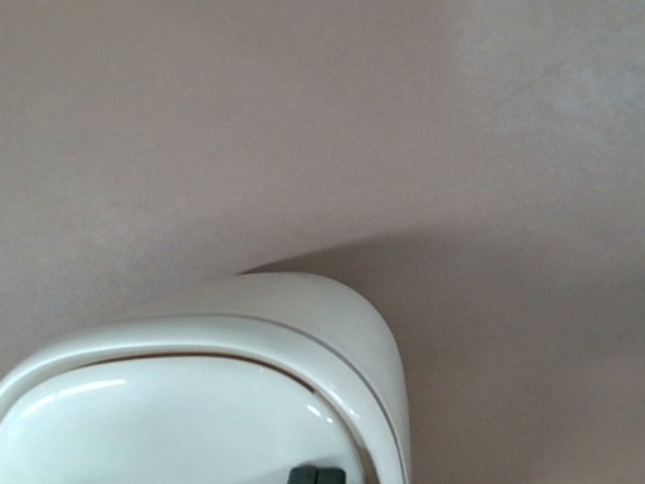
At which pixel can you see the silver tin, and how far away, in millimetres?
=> not in the image
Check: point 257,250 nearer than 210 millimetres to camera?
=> no
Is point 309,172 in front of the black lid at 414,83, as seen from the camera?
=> not found
